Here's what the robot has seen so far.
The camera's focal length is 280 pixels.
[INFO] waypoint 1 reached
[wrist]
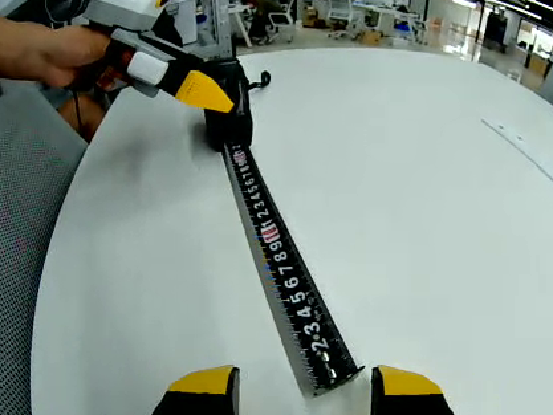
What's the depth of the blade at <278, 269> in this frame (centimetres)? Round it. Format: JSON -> {"estimate_cm": 17}
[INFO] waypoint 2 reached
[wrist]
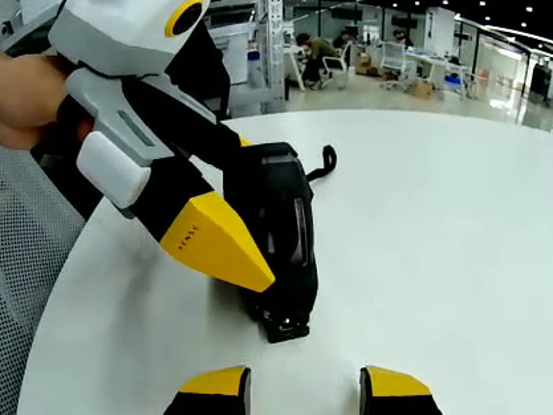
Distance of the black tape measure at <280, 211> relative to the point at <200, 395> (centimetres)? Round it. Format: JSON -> {"estimate_cm": 9}
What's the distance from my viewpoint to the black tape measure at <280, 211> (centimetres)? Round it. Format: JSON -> {"estimate_cm": 13}
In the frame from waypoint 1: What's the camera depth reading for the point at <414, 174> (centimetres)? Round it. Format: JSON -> {"estimate_cm": 24}
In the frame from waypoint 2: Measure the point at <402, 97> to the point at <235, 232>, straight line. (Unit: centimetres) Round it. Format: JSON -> {"estimate_cm": 432}
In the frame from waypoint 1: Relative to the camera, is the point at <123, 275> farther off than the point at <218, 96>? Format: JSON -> {"estimate": false}
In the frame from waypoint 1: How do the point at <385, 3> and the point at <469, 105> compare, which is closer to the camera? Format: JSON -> {"estimate": "point at <469, 105>"}
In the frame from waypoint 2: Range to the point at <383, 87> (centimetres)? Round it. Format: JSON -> {"estimate_cm": 400}
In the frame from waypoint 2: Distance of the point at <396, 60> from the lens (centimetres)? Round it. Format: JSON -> {"estimate_cm": 391}
